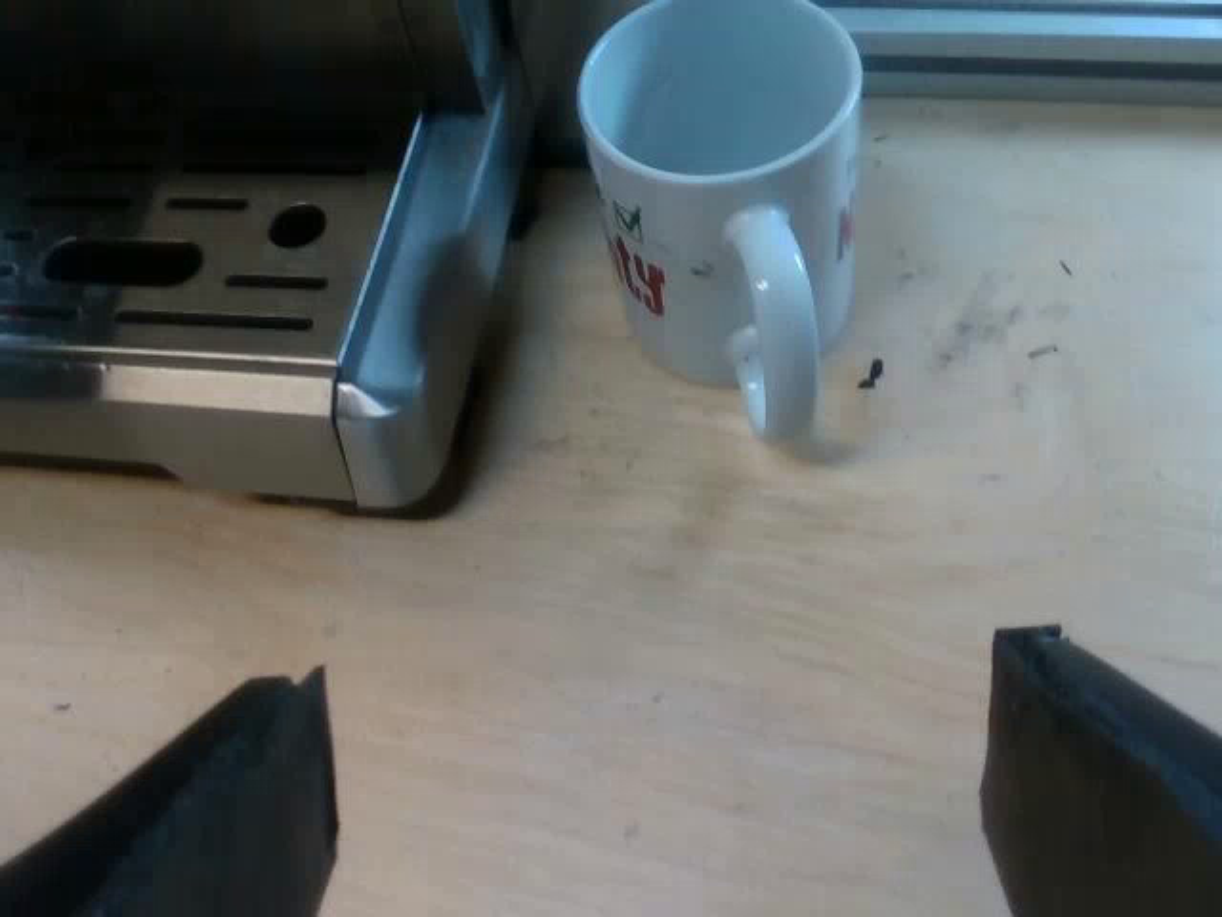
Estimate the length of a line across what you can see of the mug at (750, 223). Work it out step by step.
Physical size ~ 7.8 cm
Edge pixels: (603, 218), (853, 228)
Size in pixels = sqrt((853 - 603)**2 + (228 - 218)**2) = 250 px
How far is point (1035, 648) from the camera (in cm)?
10.5
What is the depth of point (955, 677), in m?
0.337
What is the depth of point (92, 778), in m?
0.353
